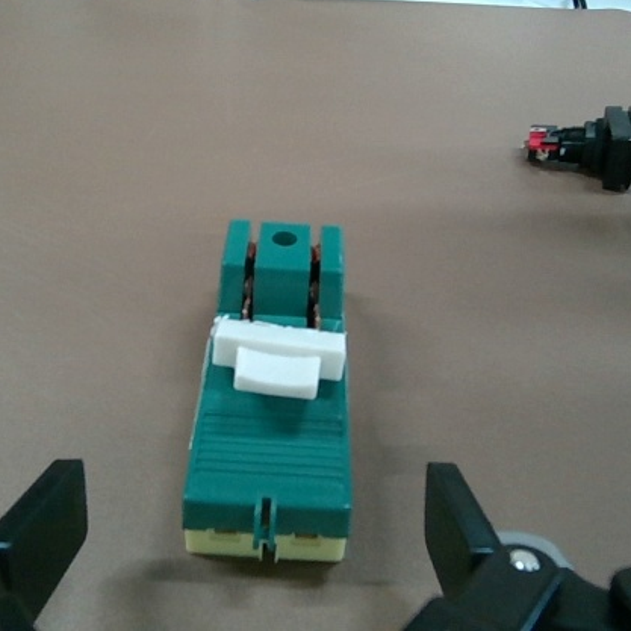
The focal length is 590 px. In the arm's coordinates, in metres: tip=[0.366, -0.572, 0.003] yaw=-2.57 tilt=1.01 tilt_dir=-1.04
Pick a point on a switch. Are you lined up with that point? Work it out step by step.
Switch: at (273, 435)
Spot straight below the gripper: (255, 496)
Error right in the image ~ 0.004 m
Error up in the image ~ 0.007 m
Image right, in the arm's axes = (cos(yaw), sin(yaw)) = (cos(-2.57), sin(-2.57)) = (-0.841, -0.541)
Image up, in the arm's axes = (-sin(yaw), cos(yaw)) = (0.541, -0.841)
Move = error right * image right + error up * image up = 0.004 * (-0.841, -0.541) + 0.007 * (0.541, -0.841) = (0.000, -0.008) m
Goal = tip + move = (0.366, -0.572) + (0.000, -0.008) = (0.366, -0.580) m
Distance to move = sqrt(0.000**2 + (-0.008)**2) = 0.008 m
Lined up (within 0.02 m)? 0.008 < 0.02, so yes
